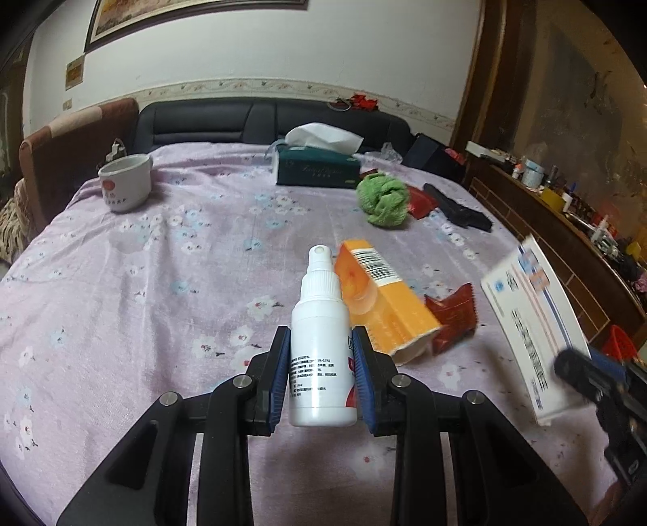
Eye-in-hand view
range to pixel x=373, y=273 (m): 0.18
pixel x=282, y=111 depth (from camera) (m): 1.20
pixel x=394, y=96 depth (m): 1.33
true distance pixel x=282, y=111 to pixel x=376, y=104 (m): 0.59
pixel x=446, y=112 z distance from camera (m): 1.37
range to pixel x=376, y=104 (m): 1.29
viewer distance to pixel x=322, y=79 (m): 1.26
